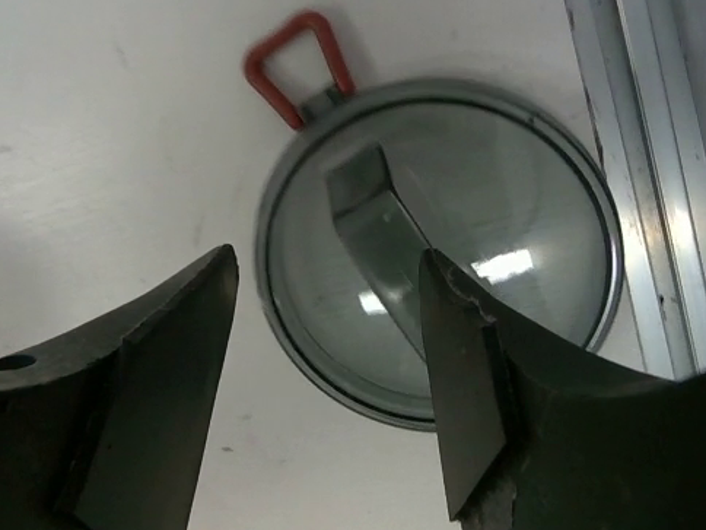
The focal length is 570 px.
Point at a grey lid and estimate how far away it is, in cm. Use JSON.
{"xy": [490, 183], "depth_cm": 22.0}
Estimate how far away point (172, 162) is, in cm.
24.2
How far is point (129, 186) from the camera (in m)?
0.248
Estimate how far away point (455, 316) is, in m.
0.101
